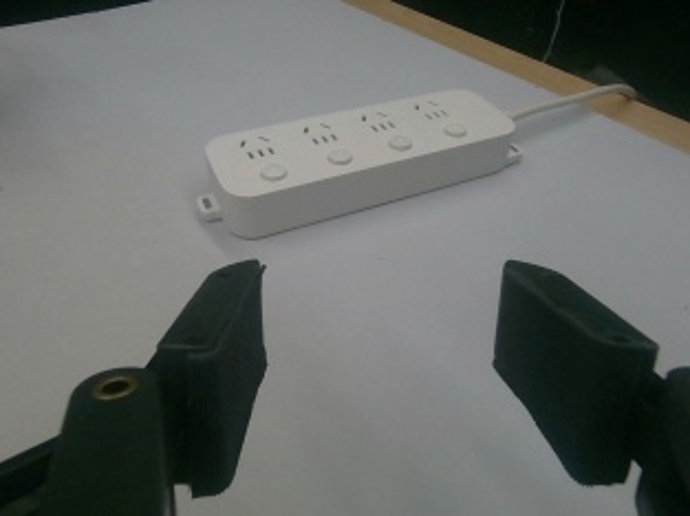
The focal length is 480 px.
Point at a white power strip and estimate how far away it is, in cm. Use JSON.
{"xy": [316, 168], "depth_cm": 27.9}
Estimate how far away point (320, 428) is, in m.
0.20
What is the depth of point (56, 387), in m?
0.21
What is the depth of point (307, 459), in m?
0.19
